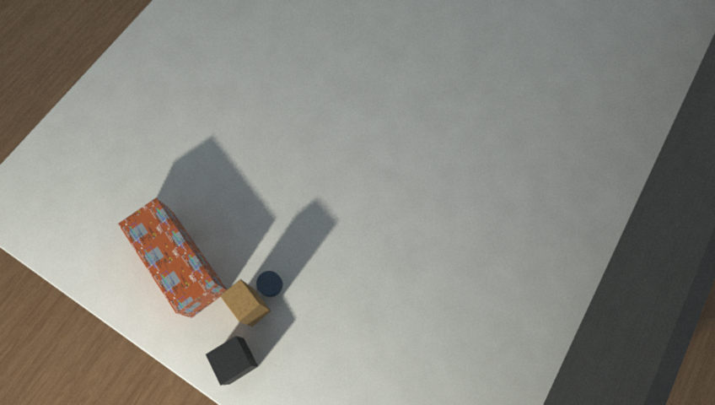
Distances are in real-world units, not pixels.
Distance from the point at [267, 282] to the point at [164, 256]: 6.8 inches
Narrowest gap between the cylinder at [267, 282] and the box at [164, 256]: 2.1 inches
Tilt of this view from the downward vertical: 19 degrees
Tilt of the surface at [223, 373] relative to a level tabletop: 0 degrees
